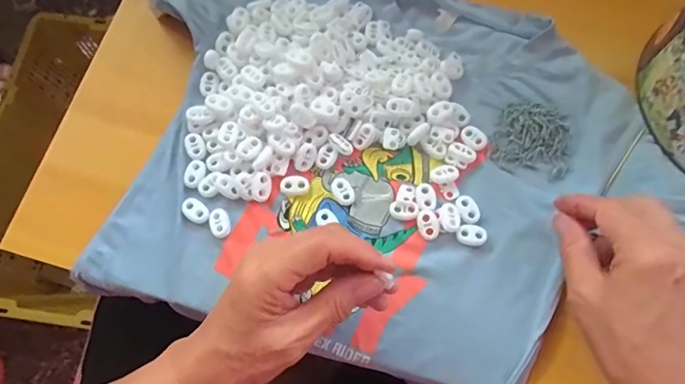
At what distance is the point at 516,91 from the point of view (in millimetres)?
368

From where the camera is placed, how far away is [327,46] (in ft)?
1.18

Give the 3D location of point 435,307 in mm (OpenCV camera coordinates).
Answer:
(68, 85, 327)

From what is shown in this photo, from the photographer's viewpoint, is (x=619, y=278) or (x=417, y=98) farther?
(x=417, y=98)

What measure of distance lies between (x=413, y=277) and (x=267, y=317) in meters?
0.13

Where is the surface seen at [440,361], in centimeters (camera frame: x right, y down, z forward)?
(7.0, 12.1, 31.7)

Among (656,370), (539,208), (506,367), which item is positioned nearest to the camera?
(656,370)

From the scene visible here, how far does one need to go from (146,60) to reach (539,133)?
346mm

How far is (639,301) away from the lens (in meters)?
0.24

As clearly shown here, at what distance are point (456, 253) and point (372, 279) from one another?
10.0 cm

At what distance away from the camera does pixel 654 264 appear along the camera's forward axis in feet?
0.80

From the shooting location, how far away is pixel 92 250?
0.33 m

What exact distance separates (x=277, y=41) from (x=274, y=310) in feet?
0.75

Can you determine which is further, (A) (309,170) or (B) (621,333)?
(A) (309,170)

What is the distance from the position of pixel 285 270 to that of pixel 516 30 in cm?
29.3

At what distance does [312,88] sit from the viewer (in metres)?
0.35

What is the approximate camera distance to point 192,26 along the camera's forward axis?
36.1cm

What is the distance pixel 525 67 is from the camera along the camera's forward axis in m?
0.38

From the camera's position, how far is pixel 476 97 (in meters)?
0.37

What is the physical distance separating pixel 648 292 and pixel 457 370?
0.13 m

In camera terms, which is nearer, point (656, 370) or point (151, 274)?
point (656, 370)

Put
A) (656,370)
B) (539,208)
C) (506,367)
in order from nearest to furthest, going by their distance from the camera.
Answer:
(656,370)
(506,367)
(539,208)

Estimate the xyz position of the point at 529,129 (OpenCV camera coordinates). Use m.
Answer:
(0.151, -0.051, 0.358)
